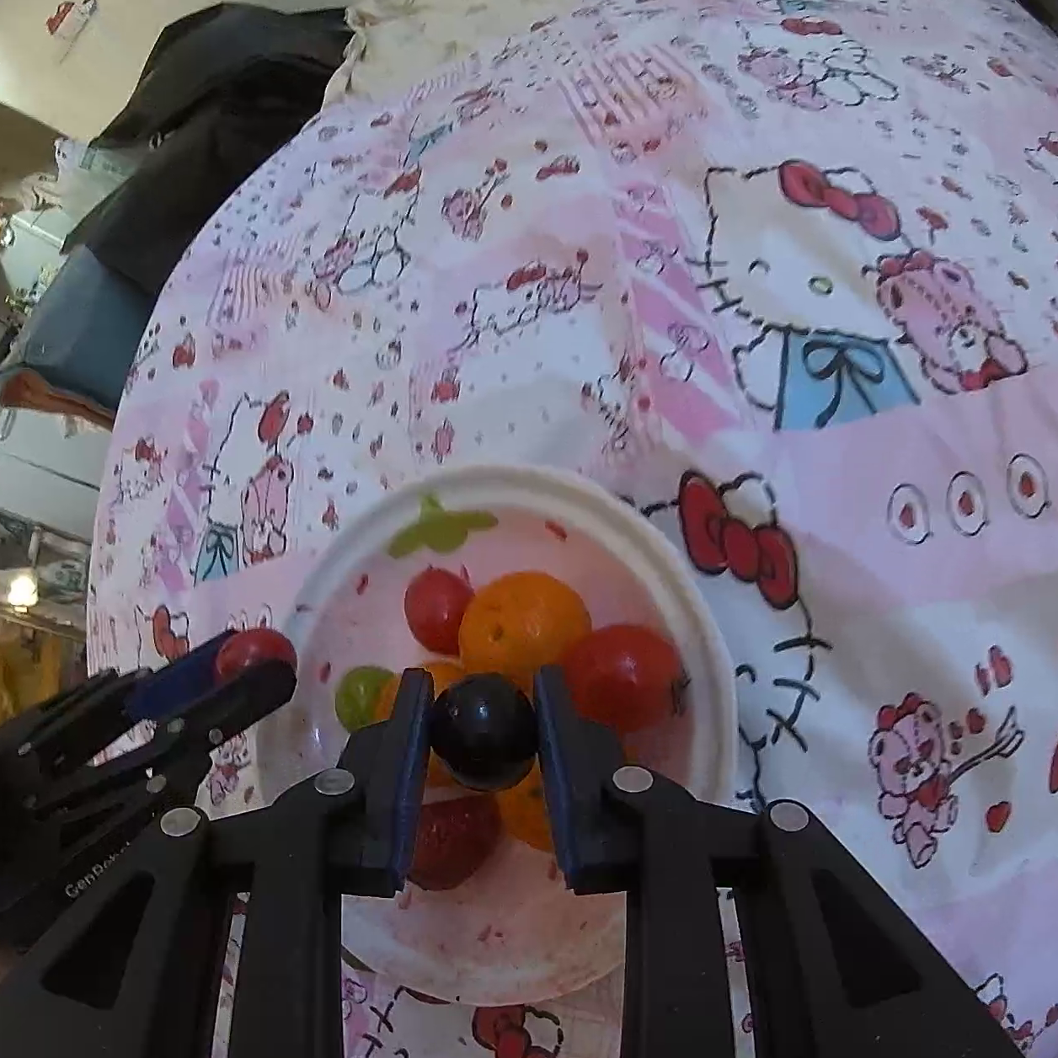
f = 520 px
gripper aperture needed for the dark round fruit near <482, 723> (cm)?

Roughly 2.2 cm

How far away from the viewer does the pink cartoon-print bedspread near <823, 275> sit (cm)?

Roughly 13.5 cm

